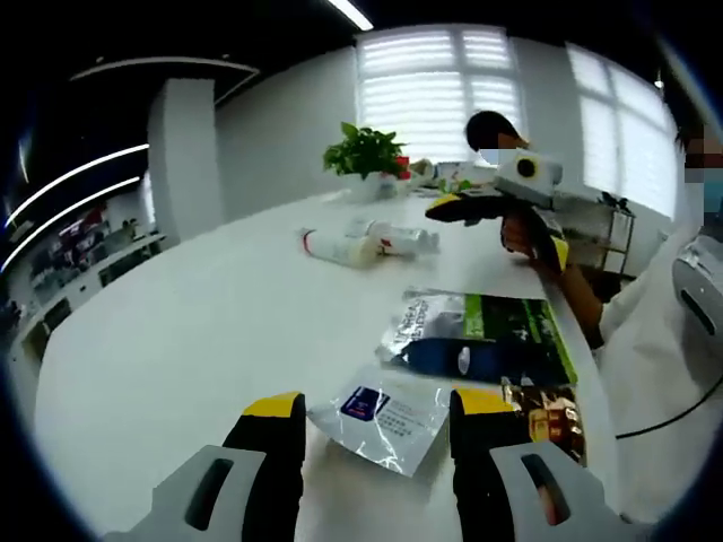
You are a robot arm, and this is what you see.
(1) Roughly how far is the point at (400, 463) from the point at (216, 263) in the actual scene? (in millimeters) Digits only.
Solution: 502
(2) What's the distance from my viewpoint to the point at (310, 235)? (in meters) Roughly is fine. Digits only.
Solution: 0.38
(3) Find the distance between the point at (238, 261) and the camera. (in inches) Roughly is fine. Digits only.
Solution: 16
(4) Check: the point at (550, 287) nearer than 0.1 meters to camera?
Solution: Nope.
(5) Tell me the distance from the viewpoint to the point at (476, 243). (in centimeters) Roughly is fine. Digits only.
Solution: 40
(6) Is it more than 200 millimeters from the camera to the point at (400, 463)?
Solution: Nope.
